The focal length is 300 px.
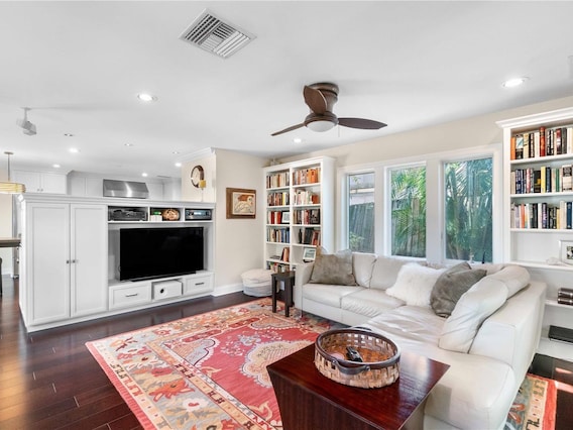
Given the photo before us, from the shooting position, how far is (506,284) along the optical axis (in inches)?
84.9

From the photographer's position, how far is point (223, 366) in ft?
8.52

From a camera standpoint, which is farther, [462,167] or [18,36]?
[462,167]

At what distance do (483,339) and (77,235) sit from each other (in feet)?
14.2

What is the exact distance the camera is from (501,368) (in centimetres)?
161

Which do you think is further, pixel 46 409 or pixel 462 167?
pixel 462 167

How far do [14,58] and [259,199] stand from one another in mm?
3856

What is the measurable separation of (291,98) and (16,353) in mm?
3590

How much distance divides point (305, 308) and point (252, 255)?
79.5 inches

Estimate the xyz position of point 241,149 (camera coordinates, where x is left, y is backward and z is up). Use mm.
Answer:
(751, -5019, 1092)

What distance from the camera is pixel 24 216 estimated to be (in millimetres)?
3506

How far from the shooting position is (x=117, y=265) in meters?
4.37

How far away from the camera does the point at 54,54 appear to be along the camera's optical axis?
6.83 ft

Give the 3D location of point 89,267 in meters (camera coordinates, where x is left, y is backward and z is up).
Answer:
(2.52, -3.86, -0.68)

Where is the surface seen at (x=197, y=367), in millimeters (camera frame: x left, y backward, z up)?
(767, -2579, -1316)

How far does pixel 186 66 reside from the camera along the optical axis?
7.42ft

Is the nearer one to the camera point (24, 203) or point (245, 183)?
point (24, 203)

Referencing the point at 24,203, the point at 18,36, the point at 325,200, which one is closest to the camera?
the point at 18,36

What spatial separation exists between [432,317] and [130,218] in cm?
393

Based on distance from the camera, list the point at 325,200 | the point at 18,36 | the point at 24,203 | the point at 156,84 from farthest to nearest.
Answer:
the point at 325,200 → the point at 24,203 → the point at 156,84 → the point at 18,36

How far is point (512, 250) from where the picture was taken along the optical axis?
3.07 metres

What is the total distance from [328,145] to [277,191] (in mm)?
1302

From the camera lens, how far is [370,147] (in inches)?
173
